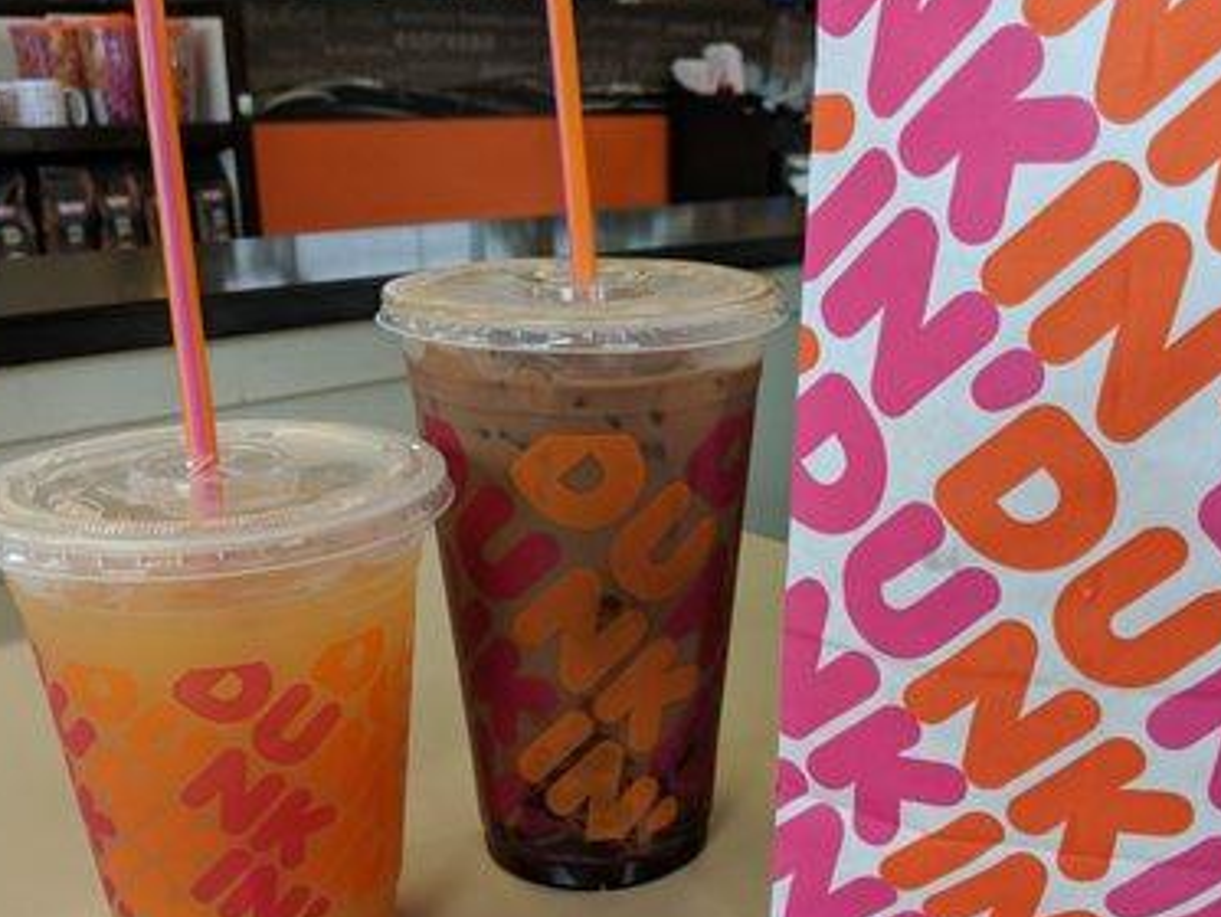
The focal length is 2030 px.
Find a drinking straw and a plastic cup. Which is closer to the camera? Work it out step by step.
Drinking straw: pixel (175, 217), depth: about 42.1 cm
Plastic cup: pixel (590, 542), depth: about 46.5 cm
Compare the depths: 42.1 < 46.5
Closer: drinking straw
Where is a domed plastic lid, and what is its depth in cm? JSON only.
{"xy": [168, 525], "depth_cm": 40.3}
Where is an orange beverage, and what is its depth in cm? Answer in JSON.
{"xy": [227, 692], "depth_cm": 41.6}
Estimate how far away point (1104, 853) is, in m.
0.449
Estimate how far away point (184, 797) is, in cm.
42.2
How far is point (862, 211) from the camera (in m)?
0.422
